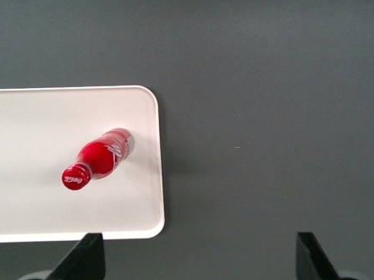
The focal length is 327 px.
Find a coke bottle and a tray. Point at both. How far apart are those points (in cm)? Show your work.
Coke bottle: at (96, 162), depth ≈ 41.5 cm
Tray: at (1, 135), depth ≈ 54.2 cm
Offset in the image plane ≈ 20.9 cm
Depth offset = 54.2 - 41.5 = 12.7 cm
Distance = sqrt(offset in the image plane^2 + depth offset^2) = sqrt(20.9^2 + 12.7^2) = 24.5 cm
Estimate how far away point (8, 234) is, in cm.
57.1
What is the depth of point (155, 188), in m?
0.57
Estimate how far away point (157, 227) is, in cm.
57.6
